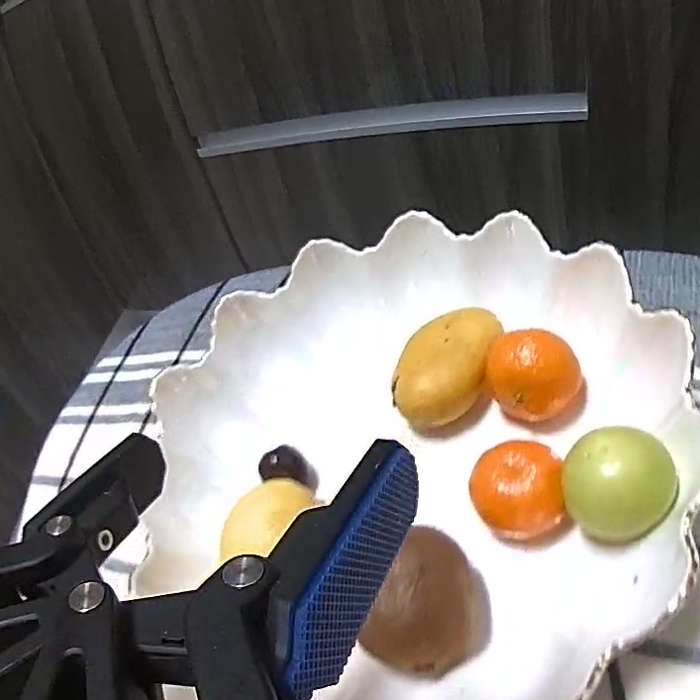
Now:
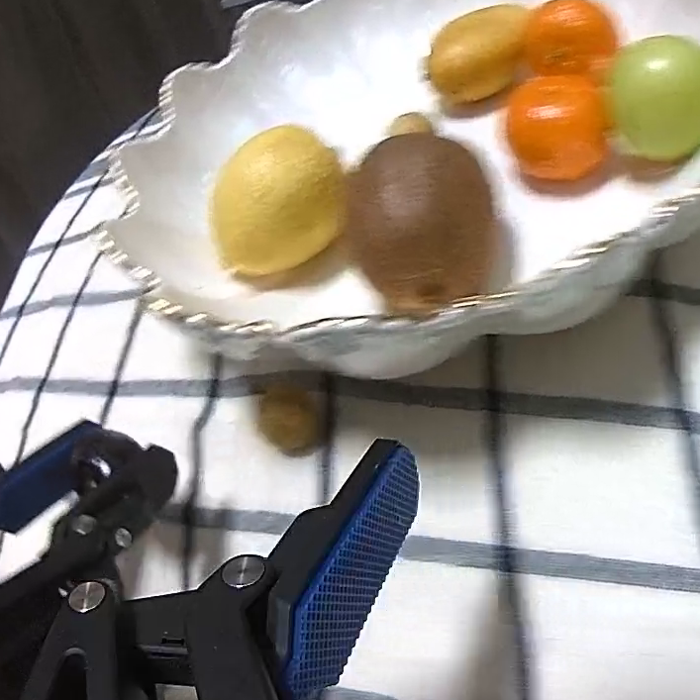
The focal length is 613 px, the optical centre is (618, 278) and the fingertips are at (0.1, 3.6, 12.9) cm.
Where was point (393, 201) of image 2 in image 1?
[386, 605]
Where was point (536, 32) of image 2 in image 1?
[498, 371]
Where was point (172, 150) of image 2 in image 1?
[171, 464]
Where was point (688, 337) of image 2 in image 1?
[636, 689]
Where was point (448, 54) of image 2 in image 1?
[417, 388]
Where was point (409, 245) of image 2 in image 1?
[403, 640]
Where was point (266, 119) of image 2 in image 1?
[251, 416]
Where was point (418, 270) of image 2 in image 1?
[413, 651]
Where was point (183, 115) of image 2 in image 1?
[173, 418]
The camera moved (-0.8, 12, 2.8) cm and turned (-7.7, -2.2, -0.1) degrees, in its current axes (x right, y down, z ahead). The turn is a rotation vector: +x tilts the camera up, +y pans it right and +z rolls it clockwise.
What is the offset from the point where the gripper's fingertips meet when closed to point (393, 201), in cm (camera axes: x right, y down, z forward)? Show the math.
In image 1: (386, 605)
Lens distortion: too large to triangulate
Depth ≈ 18.3 cm
Right of the camera ≈ -7.1 cm
Down from the camera ≈ -2.4 cm
From the fingertips = (right, down, depth) - fingertips = (-7.1, -2.4, 18.3) - (0.1, 3.6, 12.9) = (-7.2, -6.0, 5.4) cm
Between the fingers? no
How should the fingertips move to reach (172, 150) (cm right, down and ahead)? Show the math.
In image 1: (171, 464)
Lens distortion: too large to triangulate
Depth ≈ 22.5 cm
Right of the camera ≈ -20.8 cm
Down from the camera ≈ -6.0 cm
From the fingertips = (right, down, depth) - fingertips = (-20.8, -6.0, 22.5) - (0.1, 3.6, 12.9) = (-20.9, -9.6, 9.6) cm
Between the fingers? no
